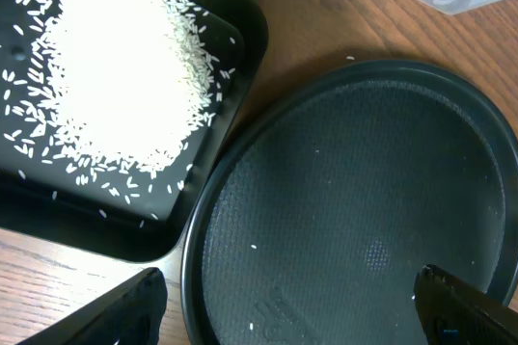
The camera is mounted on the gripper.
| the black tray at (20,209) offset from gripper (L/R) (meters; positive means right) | -0.176 |
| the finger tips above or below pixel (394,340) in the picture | above |
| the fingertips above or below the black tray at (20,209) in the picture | below |
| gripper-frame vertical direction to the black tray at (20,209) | down |
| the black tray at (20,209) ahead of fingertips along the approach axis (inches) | 3.9 |
